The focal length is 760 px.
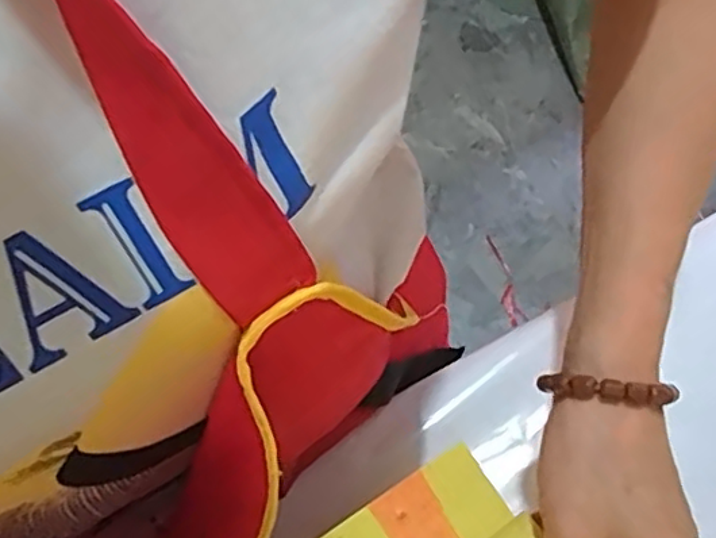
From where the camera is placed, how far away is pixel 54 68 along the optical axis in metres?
0.160

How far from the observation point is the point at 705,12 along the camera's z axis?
282 mm

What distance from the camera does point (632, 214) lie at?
28.3cm

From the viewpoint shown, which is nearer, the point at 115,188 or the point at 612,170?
the point at 115,188

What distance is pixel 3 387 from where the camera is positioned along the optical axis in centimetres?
17.7

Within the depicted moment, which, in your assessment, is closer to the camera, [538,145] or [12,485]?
[12,485]

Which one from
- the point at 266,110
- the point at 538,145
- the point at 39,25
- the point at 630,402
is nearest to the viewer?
the point at 39,25

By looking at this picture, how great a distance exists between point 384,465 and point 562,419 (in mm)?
159

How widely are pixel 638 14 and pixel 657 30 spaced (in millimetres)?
11

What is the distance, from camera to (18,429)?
0.611ft

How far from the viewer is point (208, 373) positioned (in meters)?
0.210

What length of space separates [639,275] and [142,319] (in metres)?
0.182

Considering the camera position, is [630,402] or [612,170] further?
[612,170]

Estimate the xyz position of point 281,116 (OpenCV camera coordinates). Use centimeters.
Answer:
(-1.7, -3.5, 18.2)

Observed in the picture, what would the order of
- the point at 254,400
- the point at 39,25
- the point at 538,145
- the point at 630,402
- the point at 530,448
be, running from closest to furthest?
the point at 39,25 < the point at 254,400 < the point at 630,402 < the point at 530,448 < the point at 538,145

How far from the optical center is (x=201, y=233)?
177 mm

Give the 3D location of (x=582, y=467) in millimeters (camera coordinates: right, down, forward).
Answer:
(81, 72, 263)

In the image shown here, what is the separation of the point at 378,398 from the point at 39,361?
24.6cm

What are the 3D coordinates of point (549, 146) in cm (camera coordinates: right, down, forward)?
(37.6, -23.8, 147.3)

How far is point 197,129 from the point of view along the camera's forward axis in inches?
6.30

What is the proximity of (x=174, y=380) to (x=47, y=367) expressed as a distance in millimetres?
33

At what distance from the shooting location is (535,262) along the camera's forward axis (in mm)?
1380

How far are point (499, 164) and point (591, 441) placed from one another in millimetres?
1225
